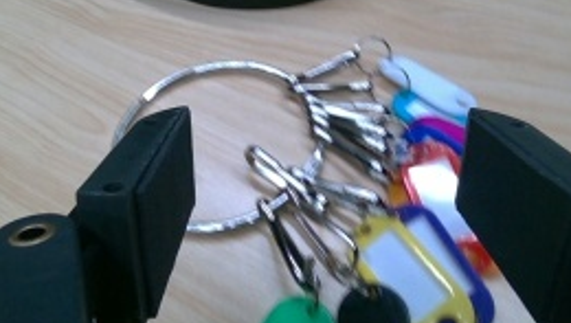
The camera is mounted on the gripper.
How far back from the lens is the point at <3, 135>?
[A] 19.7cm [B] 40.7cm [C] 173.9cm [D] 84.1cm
[A] 19.7cm
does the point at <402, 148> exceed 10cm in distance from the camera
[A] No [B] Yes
[B] Yes
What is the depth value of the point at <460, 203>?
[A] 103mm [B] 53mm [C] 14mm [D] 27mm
[A] 103mm
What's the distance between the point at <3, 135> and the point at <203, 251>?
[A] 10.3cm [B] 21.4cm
[A] 10.3cm
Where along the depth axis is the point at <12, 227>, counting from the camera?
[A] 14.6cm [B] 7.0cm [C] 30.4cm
[B] 7.0cm
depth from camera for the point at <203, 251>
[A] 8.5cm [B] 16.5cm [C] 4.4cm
[B] 16.5cm
